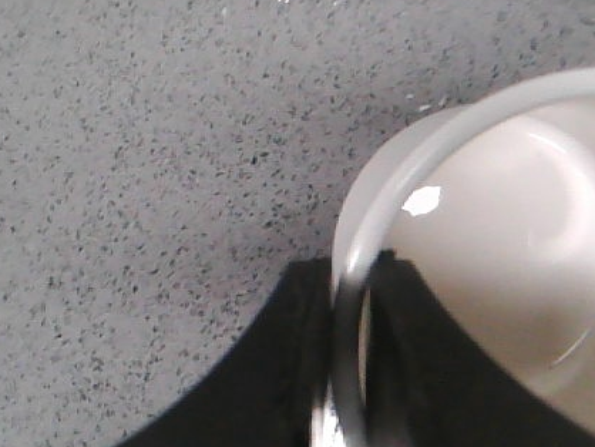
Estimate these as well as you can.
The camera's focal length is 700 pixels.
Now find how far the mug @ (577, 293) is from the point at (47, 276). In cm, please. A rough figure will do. 23
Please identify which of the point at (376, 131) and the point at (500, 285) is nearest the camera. point at (500, 285)
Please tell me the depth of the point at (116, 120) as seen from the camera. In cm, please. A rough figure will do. 32
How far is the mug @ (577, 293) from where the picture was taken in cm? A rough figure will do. 19
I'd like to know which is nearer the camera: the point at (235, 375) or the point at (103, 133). point at (235, 375)
